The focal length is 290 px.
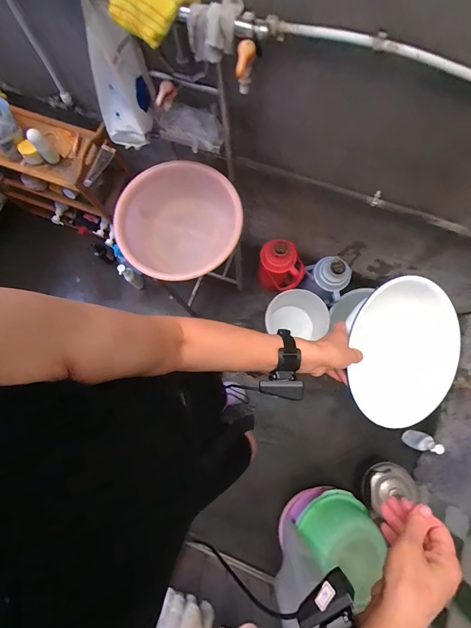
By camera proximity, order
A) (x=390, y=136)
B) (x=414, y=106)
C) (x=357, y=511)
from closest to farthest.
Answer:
(x=414, y=106), (x=390, y=136), (x=357, y=511)

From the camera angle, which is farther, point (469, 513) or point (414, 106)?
point (469, 513)

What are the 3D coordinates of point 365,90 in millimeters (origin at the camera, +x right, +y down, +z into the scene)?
(347, -596, 774)

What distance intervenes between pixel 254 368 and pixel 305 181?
851mm

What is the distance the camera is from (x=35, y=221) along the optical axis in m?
1.417

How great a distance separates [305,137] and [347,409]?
1.177 meters

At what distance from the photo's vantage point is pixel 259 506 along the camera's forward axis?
50.58 inches

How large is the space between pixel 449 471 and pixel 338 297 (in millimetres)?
808

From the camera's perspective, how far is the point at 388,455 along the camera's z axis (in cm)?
136.1

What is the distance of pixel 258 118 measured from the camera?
82.1 cm

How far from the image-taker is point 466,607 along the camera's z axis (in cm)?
86.1

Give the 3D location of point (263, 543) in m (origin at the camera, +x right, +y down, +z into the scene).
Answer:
(0.130, 1.056, 1.339)

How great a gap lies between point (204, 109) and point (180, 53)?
4.84 inches

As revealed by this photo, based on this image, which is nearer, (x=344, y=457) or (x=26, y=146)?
(x=26, y=146)

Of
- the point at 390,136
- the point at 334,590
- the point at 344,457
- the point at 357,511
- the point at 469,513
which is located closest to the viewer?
the point at 334,590

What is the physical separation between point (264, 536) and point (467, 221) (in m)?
1.486

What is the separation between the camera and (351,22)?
0.630m

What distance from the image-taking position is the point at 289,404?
55.66 inches

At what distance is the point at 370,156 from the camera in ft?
3.101

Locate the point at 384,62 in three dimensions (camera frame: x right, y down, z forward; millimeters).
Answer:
(369, -620, 717)

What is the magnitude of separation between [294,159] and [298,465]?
127.6cm

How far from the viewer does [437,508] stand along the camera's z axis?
1.111 metres

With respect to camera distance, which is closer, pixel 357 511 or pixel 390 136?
pixel 390 136
